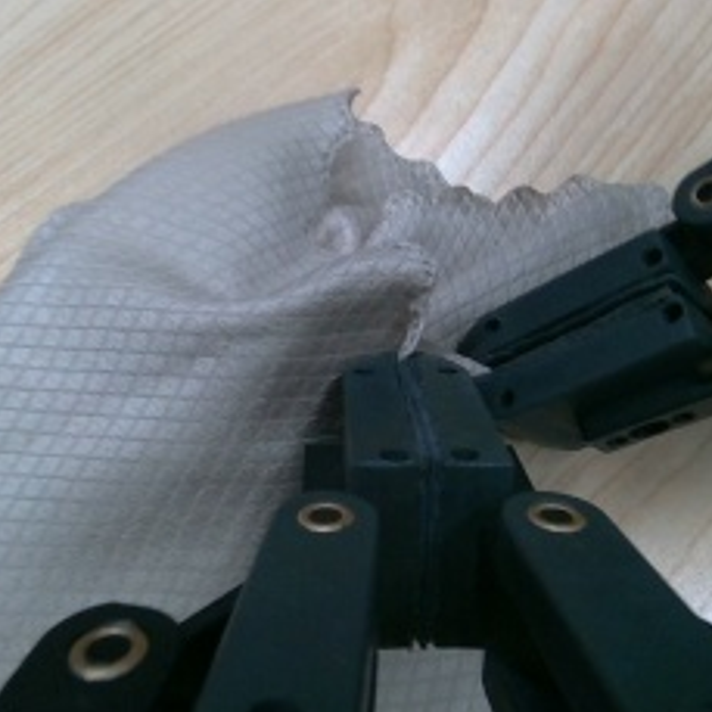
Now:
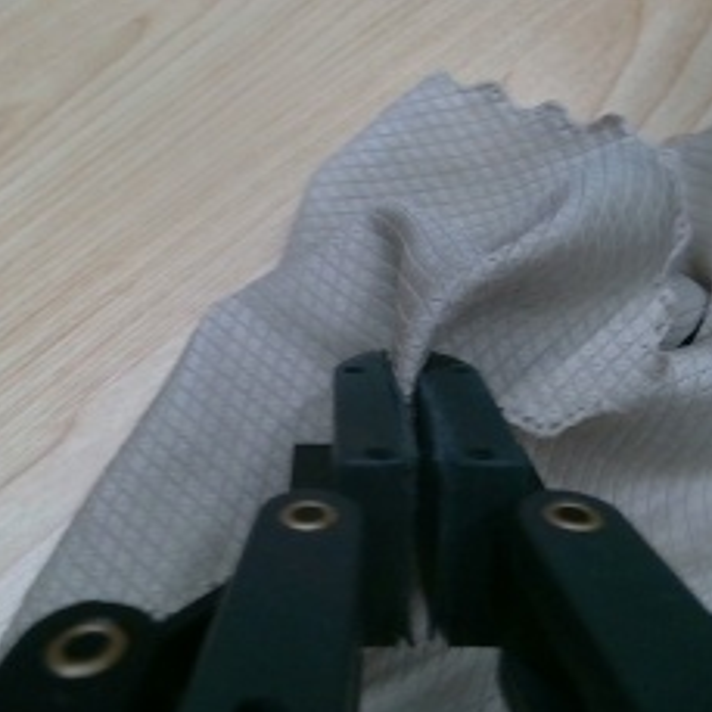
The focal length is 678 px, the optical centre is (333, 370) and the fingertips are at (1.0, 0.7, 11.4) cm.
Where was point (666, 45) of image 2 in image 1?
[413, 81]
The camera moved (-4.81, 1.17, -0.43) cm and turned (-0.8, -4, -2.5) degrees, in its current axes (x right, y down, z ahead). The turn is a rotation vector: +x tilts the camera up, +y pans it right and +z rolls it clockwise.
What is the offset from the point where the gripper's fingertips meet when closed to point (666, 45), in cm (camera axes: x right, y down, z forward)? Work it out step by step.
In image 1: (413, 81)
Lens distortion: small
Without the rotation = (413, 81) rotated by (0.8, 4, 2.5) degrees = (475, 71)
Shift in x = 475 - 666 = -191 px
Pixels from centre = 475 - 333 = 142 px
Depth = (focal length × move right - pixels from centre × move ahead) / shift = (678 × (-4.81) - 142 × (-0.43)) / (-191) = (-3261.18 - (-61.06)) / (-191) = -3200.12 / (-191) = 16.8 cm
Right of the camera ≈ 8.4 cm
Down from the camera ≈ -8.2 cm
From the fingertips = (right, down, depth) - fingertips = (8.4, -8.2, 16.8) - (1.0, 0.7, 11.4) = (7.4, -8.9, 5.4) cm
Would the fingertips close on that exact spot? no
